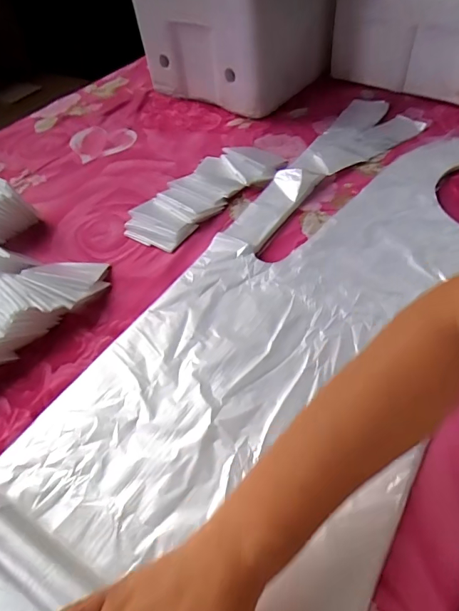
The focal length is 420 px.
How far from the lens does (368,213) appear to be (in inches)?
21.72

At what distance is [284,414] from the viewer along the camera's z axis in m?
0.382

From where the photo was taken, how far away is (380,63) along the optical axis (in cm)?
73.8

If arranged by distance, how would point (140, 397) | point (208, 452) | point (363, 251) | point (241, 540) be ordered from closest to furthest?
point (241, 540) < point (208, 452) < point (140, 397) < point (363, 251)

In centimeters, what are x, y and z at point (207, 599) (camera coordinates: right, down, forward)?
(-1.2, 16.6, 23.7)

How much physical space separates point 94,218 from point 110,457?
14.17 inches

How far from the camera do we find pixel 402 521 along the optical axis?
0.319 meters

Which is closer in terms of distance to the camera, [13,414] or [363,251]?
[13,414]

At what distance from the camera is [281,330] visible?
1.458 ft

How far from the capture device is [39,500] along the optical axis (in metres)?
0.348

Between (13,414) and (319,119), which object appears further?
(319,119)

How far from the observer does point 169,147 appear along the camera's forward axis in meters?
0.711

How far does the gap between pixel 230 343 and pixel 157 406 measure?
3.84 inches

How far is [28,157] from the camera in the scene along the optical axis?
0.724 meters

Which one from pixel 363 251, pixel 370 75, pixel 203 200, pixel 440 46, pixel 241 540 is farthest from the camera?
pixel 370 75

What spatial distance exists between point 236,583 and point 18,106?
4.734 feet

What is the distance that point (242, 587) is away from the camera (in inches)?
9.35

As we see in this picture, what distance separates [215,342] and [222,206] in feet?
0.753

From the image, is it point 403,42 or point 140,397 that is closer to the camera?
point 140,397

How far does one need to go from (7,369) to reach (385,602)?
40.1 centimetres

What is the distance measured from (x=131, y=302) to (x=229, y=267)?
124 millimetres

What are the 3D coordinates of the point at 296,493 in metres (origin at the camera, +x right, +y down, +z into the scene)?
(0.039, 0.110, 0.248)

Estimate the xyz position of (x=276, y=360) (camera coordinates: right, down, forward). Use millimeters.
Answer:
(48, 55, 423)
